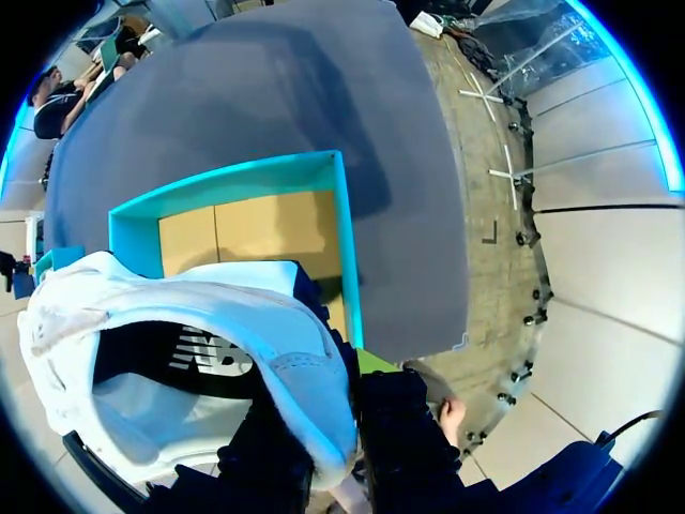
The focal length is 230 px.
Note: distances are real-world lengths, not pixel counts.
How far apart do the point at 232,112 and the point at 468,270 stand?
1.822 feet

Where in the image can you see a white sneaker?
[214,353]

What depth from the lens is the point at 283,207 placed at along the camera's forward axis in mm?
358

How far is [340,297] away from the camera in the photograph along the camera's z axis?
0.374 metres

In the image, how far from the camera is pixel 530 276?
1.249 m

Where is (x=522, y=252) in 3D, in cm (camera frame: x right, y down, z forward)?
(129.9, -7.1, 122.5)

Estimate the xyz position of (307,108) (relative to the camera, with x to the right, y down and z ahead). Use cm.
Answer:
(-6.0, -28.2, 34.5)

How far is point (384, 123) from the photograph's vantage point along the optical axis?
354 millimetres

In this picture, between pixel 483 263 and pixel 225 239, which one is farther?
pixel 483 263

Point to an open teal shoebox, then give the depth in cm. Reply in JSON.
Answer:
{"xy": [236, 177], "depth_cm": 23.9}

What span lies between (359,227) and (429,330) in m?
0.234

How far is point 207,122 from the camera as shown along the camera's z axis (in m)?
0.335

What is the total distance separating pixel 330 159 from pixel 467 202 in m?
1.246

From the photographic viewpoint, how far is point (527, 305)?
4.174ft

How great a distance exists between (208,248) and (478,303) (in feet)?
4.800

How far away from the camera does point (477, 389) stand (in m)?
1.325

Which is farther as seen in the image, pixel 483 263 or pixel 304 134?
pixel 483 263

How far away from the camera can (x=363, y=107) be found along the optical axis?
34.9 centimetres

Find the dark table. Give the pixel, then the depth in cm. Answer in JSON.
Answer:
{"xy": [268, 96], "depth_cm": 33.8}
